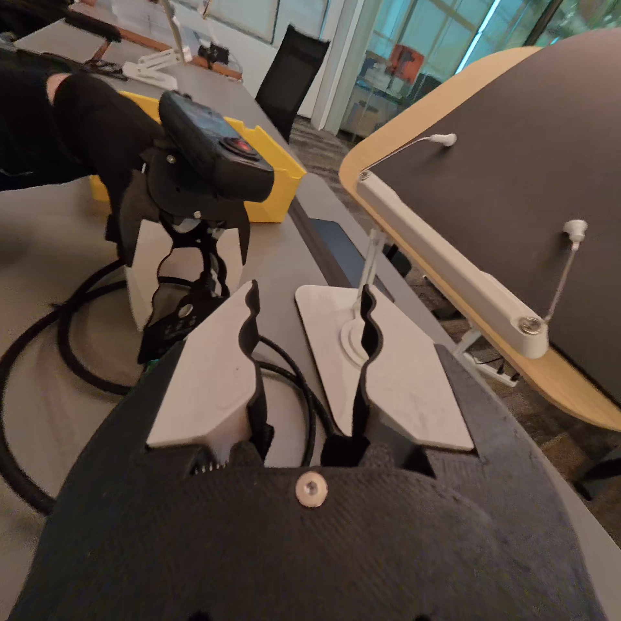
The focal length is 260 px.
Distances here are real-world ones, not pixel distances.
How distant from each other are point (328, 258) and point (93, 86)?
350 millimetres

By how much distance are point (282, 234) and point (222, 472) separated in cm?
46.3

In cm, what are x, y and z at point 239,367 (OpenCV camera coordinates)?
(-2.2, 1.8, 8.1)

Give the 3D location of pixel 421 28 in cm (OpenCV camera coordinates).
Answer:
(181.8, -460.7, 426.3)

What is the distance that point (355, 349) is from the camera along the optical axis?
0.328m

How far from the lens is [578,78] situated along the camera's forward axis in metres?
0.236

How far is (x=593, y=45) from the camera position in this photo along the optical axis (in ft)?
0.823

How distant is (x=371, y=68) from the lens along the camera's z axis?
4230 millimetres

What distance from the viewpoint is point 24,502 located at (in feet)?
0.527

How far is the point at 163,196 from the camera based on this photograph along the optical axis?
20.0cm

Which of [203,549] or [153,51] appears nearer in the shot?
[203,549]

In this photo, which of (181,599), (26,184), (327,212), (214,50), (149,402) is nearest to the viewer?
(181,599)

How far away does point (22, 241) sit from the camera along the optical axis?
286 mm

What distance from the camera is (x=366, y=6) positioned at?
3731 millimetres

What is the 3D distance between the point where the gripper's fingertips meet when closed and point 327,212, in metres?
0.516

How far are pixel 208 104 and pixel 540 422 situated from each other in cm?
215.1

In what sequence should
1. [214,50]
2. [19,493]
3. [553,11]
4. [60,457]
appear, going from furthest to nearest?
[214,50]
[553,11]
[60,457]
[19,493]

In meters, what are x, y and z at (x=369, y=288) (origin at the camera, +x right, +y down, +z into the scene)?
(0.028, -0.011, 0.125)

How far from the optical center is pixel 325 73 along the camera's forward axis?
4384mm

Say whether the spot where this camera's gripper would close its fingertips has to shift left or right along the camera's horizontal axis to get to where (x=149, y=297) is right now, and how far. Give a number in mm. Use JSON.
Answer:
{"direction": "left", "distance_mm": 139}

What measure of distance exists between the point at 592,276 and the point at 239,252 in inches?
10.85

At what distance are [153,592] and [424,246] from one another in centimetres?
22.5

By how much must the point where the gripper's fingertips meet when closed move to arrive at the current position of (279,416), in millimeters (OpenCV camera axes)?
(-30, 117, 97)

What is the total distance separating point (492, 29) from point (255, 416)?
7171 mm

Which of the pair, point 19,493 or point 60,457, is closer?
point 19,493

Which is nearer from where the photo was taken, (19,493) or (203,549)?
(203,549)

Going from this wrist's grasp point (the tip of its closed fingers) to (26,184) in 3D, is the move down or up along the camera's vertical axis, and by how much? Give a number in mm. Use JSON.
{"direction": "up", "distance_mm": 98}
